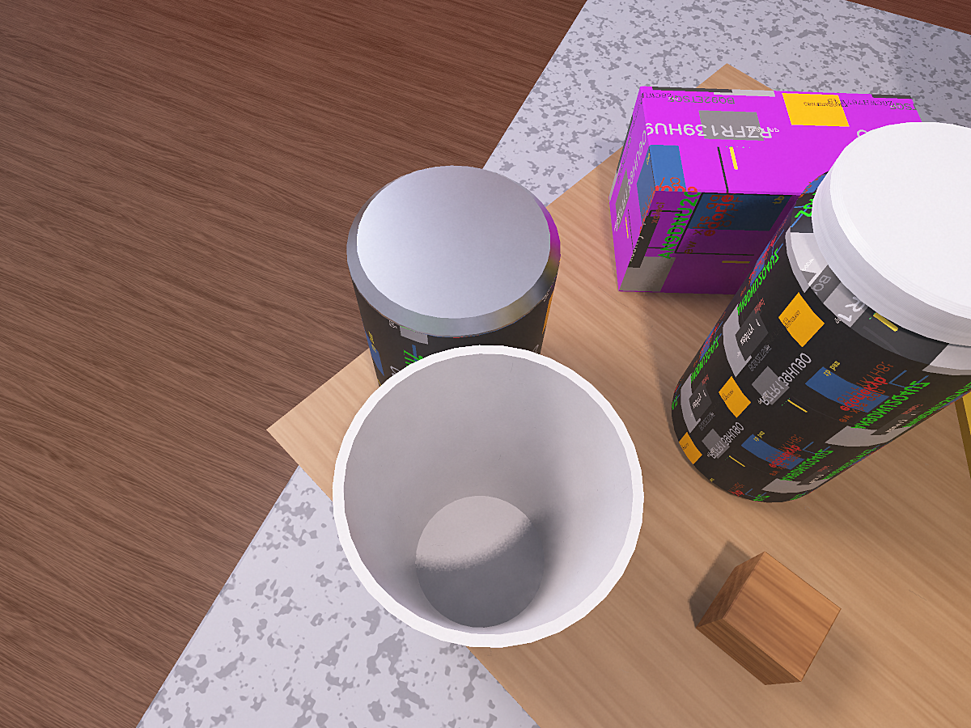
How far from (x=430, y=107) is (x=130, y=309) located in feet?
2.284

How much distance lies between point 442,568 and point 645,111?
0.225 m

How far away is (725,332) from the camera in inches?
9.61

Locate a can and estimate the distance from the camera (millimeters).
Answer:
(451, 265), 215 millimeters

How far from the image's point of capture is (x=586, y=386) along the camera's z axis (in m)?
0.195

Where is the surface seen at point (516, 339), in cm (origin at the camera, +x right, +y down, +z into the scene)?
(1.1, -0.9, 22.3)

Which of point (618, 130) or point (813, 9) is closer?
point (618, 130)

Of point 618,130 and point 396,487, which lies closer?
point 396,487

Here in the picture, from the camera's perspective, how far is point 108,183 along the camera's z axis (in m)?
1.209

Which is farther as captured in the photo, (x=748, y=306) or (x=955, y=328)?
(x=748, y=306)

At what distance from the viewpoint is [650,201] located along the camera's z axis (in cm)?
28.5

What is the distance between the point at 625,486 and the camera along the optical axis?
18.6cm

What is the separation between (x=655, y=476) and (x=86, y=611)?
0.870 m

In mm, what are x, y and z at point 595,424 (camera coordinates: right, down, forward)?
(34, 19, 199)

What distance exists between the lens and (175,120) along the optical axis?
1.291 meters

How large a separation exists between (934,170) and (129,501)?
1013mm

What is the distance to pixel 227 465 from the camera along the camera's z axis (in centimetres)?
95.7

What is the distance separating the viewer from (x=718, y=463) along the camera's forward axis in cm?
27.6

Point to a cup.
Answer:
[488, 496]
